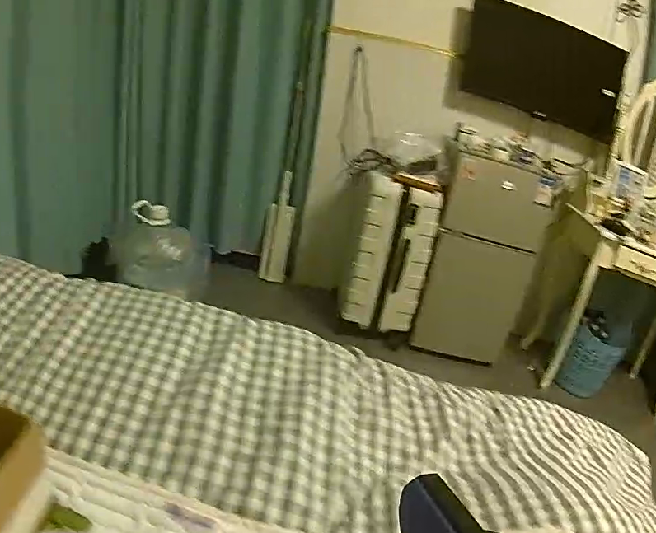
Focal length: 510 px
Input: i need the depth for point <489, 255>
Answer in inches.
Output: Roughly 73.4 in from the viewpoint.
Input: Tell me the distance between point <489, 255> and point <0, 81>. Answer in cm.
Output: ~177.8 cm
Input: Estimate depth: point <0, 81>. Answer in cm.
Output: Somewhere near 126.5 cm.
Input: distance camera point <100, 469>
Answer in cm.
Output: Looks like 37.0 cm.
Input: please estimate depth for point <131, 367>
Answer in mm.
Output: Point <131, 367> sits about 488 mm away.
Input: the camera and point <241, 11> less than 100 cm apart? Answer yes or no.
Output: No
